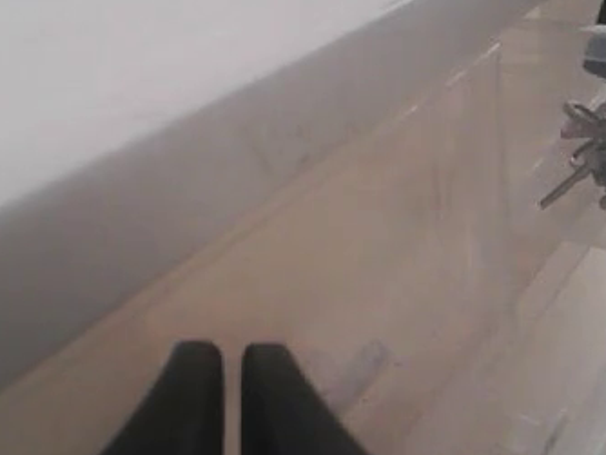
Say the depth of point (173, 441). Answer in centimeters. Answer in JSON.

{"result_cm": 8.6}

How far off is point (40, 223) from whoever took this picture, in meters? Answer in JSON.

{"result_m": 0.096}

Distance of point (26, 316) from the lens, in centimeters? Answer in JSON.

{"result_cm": 9.6}

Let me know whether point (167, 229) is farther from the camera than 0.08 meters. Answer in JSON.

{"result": true}

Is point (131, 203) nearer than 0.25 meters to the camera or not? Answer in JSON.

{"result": true}

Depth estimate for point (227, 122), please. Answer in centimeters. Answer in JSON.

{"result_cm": 12.3}

